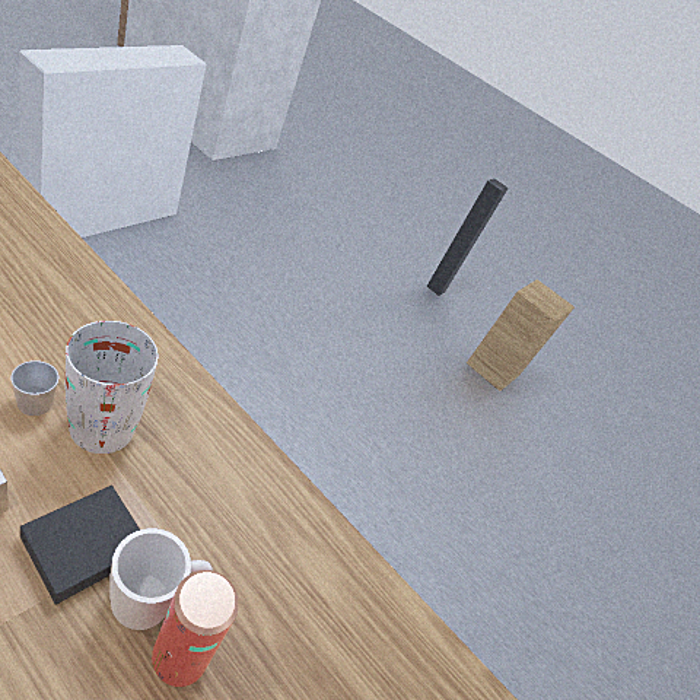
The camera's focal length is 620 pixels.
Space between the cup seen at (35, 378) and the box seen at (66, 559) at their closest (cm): 12.9
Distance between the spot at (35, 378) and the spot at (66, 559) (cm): 23.4
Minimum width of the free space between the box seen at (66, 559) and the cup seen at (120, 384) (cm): 5.2
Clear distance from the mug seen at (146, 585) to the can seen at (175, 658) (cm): 0.5
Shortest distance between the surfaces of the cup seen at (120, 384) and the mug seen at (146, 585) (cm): 13.3
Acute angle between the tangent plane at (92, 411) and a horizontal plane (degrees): 87
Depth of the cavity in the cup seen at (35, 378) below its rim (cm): 3.9
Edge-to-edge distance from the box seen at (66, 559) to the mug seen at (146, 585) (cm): 0.6
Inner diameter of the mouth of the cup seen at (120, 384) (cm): 9.0
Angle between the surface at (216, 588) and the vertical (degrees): 90
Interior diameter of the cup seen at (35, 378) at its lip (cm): 4.8
